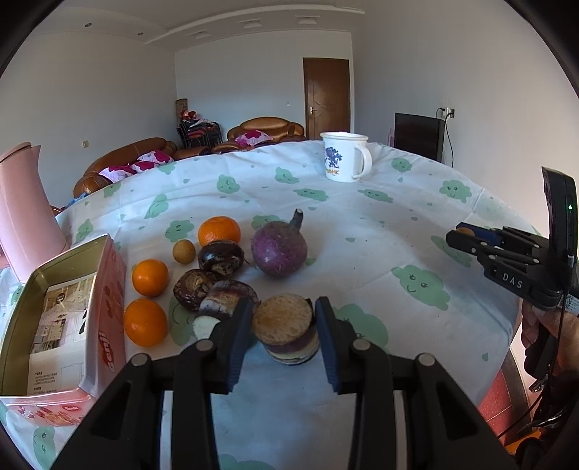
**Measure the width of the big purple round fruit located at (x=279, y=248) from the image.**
4.7 cm.

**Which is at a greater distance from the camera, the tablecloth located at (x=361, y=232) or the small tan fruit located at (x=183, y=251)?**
The tablecloth.

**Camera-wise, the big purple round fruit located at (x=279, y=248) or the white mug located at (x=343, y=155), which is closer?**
The big purple round fruit.

